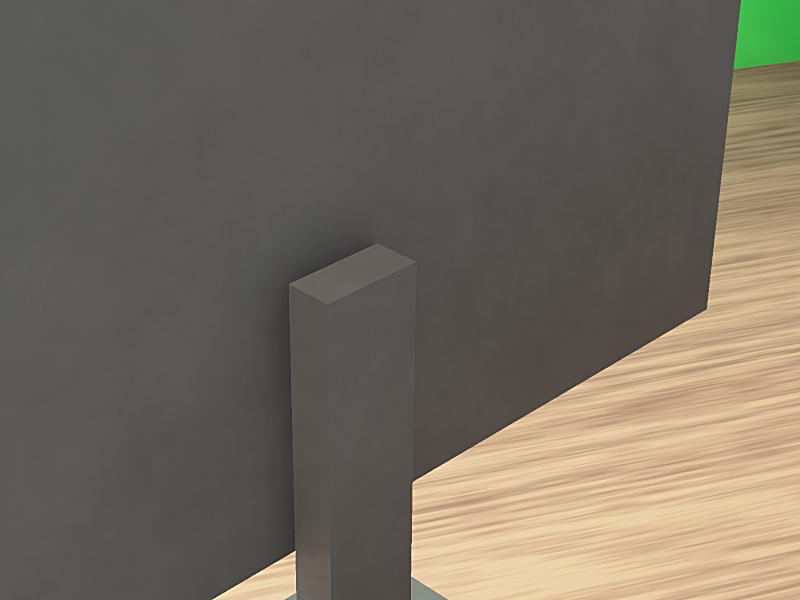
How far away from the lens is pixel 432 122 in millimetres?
818

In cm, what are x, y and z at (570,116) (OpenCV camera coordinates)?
(8.6, -9.2, 89.5)

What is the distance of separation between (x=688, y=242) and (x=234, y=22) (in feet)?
1.31

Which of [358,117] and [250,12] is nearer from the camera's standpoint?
[250,12]

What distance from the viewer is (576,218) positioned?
3.057 ft

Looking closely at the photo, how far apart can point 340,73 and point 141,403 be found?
0.16 meters

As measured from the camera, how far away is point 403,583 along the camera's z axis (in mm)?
891

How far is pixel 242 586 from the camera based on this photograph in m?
1.04

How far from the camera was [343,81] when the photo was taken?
76.5 centimetres

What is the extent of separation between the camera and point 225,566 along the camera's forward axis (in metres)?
0.83

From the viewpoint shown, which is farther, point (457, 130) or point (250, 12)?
point (457, 130)

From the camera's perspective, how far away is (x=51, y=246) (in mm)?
681

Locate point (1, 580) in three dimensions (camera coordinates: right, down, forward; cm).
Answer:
(-16.3, 11.5, 72.6)

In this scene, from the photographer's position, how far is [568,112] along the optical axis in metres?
0.89

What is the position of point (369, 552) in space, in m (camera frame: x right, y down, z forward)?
(-0.015, 0.122, 0.860)

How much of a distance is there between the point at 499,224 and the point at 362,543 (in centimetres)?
17.1

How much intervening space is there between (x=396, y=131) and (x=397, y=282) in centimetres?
6.8

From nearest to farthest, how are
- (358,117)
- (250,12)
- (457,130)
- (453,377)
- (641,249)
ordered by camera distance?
(250,12) → (358,117) → (457,130) → (453,377) → (641,249)

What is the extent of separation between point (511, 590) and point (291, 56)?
422mm

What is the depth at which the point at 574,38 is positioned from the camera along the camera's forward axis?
87.3 cm

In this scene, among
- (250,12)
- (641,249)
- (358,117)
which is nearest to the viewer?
(250,12)

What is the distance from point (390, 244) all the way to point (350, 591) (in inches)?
6.73

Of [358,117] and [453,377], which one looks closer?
[358,117]
